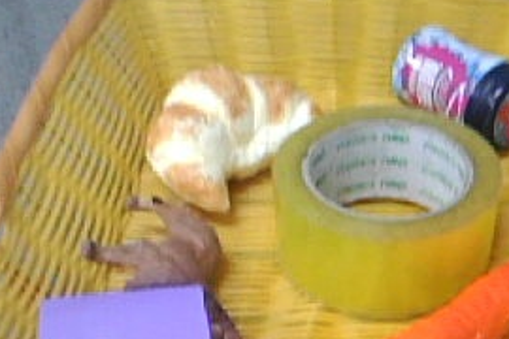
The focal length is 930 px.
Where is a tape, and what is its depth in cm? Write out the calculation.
Position in the image: (374, 260)
Edges: (276, 213), (496, 213)
Size in the image = 496 − 276 = 220 px
Real size ≈ 10.2 cm
Distance from the camera = focal length × real size ÷ size in the image = 930 × 10.2 ÷ 220 = 43.1 cm
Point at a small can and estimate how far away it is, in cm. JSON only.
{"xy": [445, 76], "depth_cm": 52.2}
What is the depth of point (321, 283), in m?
0.434
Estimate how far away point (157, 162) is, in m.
0.479
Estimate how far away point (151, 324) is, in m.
0.337
